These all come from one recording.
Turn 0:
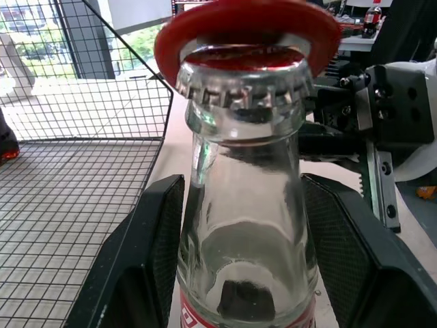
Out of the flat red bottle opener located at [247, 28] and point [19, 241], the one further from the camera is point [19, 241].
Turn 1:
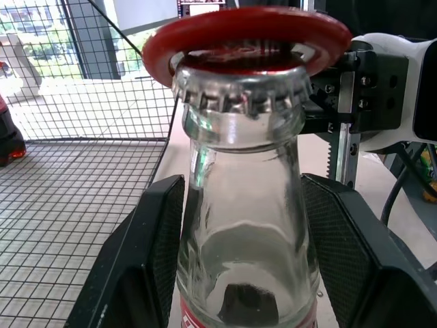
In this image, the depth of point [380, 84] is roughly 12.5 centimetres.
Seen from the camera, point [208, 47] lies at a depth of 6.1 centimetres.
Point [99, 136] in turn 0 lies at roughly 39.3 centimetres from the camera.
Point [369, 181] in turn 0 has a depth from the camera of 14.0 centimetres.
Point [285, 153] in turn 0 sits 7.6 centimetres from the camera.
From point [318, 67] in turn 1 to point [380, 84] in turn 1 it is 7.6 centimetres.
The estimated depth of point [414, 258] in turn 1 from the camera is 5.8 centimetres.
